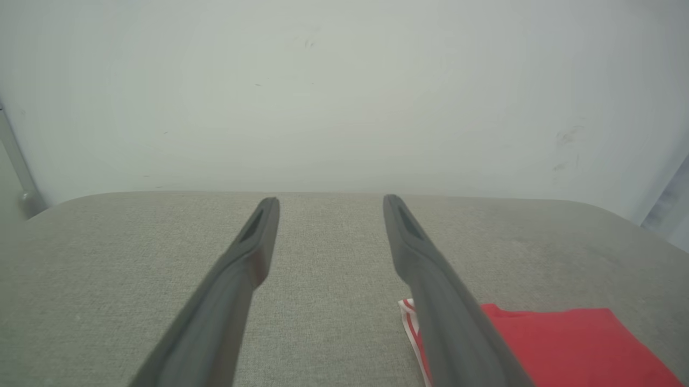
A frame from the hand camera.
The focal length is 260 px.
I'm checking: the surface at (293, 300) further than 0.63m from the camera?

no

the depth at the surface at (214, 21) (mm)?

Roughly 512mm from the viewpoint.

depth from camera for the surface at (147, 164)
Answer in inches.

Maybe 24.3in.

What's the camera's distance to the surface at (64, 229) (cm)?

Looks like 32.5cm.

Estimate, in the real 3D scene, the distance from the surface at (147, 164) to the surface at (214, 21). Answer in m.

roughly 0.363m

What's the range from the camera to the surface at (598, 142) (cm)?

The camera is 74.7cm from the surface at (598, 142).

